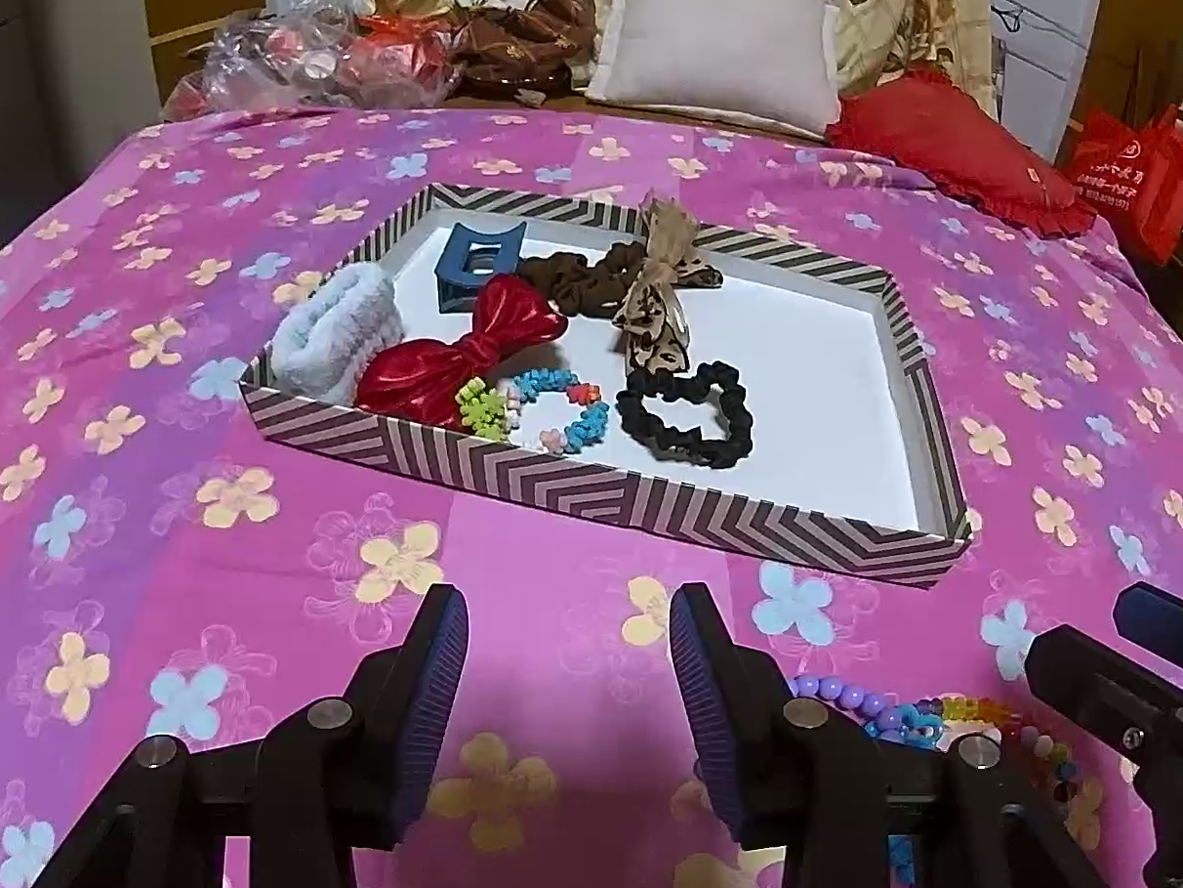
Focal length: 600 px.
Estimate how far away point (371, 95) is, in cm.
73.4
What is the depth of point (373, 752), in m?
0.072
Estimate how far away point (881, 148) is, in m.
0.681
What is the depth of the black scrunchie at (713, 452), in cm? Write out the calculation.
Physical size ~ 6.1 cm
Edge pixels: (622, 421), (750, 413)
Apparent size = sqrt((750 - 622)**2 + (421 - 413)**2) = 128 px
Distance from the camera = focal length * physical size / apparent size = 600 * 6.1 / 128 = 28.6 cm
